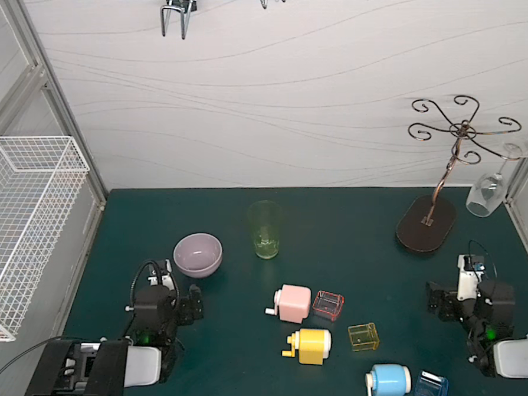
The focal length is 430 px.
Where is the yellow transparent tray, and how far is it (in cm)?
(367, 334), 96.6 cm
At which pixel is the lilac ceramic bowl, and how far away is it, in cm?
(199, 254), 104.7 cm
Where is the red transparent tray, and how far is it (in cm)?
(330, 308), 99.5 cm
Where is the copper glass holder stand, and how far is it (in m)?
(429, 221), 1.144 m
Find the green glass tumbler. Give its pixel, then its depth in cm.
(266, 229), 101.5 cm
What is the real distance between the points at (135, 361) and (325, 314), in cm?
48.7
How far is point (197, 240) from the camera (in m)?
1.035
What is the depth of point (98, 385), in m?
0.480
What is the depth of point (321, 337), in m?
0.859
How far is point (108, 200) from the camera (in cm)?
124.6
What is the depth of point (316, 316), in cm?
99.6
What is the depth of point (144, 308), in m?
0.726
